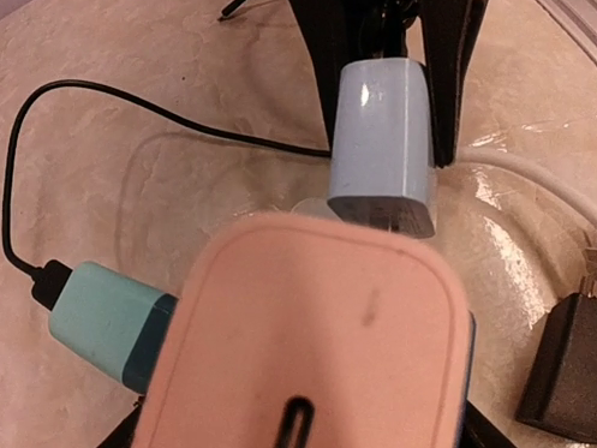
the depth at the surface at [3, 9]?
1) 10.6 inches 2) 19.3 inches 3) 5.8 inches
2
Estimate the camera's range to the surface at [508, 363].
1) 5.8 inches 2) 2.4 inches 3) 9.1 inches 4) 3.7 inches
1
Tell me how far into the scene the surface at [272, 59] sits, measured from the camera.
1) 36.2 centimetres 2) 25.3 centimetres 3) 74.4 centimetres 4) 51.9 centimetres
2
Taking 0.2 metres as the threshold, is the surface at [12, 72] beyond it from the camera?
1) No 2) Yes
2
